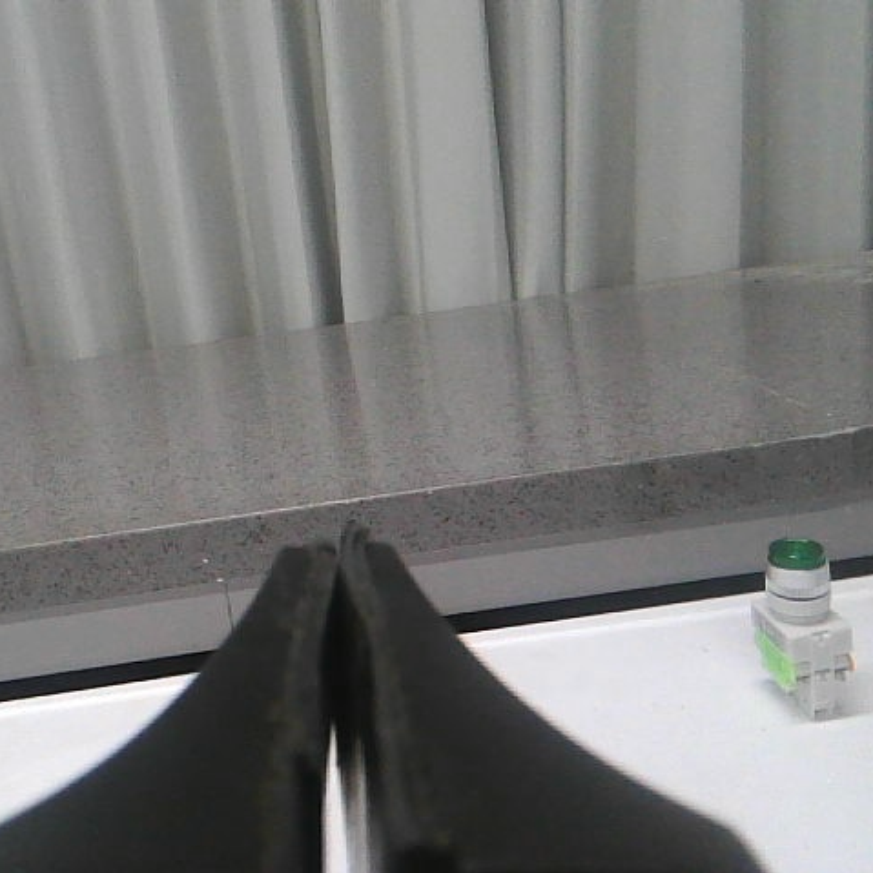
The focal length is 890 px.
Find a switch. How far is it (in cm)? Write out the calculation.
Pixel: (802, 627)
Opposite edges: (771, 541), (831, 717)
Size in the image = √((831 - 771)² + (717 - 541)²) = 186 px
Physical size ≈ 8.8 cm
Depth = focal length × physical size / size in the image = 890 × 8.8 / 186 = 42.1 cm
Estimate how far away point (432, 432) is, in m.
0.629
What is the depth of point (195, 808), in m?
0.064
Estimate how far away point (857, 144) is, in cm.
109.7
